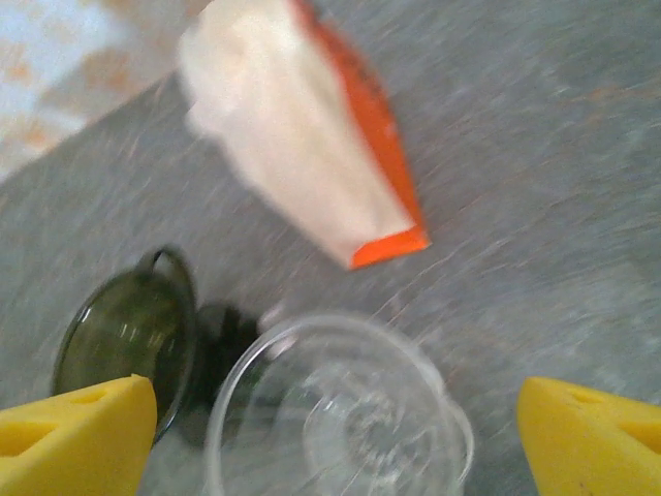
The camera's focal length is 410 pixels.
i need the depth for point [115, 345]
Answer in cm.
About 25.0 centimeters
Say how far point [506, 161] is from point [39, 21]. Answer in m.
About 0.451 meters
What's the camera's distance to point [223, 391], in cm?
About 18.0 centimeters
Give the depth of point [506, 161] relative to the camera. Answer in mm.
About 251 millimeters
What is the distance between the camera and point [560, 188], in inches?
About 9.1 inches
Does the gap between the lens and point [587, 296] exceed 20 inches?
No
